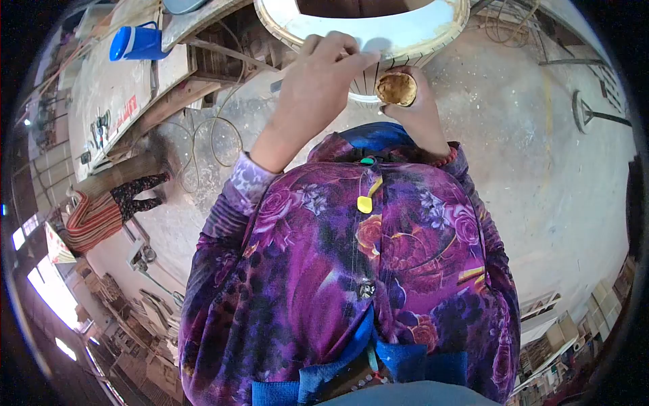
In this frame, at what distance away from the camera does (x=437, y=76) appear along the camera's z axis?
0.884 meters

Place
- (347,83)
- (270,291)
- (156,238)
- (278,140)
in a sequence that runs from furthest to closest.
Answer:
(156,238)
(278,140)
(347,83)
(270,291)

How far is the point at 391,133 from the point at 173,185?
1.887 meters

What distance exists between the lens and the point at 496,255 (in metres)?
0.234

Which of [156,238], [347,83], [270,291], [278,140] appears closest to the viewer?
[270,291]

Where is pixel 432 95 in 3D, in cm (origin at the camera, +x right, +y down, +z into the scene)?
(14.8, -15.3, 22.5)

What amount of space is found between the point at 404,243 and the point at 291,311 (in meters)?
0.101

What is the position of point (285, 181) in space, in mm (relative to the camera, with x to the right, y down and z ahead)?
(-39, -27, 213)

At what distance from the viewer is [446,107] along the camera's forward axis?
3.078ft

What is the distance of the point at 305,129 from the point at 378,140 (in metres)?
0.127

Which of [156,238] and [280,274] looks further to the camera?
[156,238]

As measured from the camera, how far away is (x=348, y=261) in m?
0.156

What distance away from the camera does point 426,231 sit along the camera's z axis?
6.19 inches

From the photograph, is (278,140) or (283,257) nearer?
(283,257)

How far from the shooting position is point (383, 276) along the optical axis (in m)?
0.147

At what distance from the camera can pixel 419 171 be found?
0.631 ft

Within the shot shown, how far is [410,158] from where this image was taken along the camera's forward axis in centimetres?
27.2

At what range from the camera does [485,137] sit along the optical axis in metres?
0.946

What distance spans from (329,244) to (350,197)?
1.83 inches

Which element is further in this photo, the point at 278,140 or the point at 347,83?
the point at 278,140

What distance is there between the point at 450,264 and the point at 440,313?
0.133ft

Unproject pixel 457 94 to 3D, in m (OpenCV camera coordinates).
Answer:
(0.781, -0.661, 0.893)

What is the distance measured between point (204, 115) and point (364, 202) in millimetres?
1551
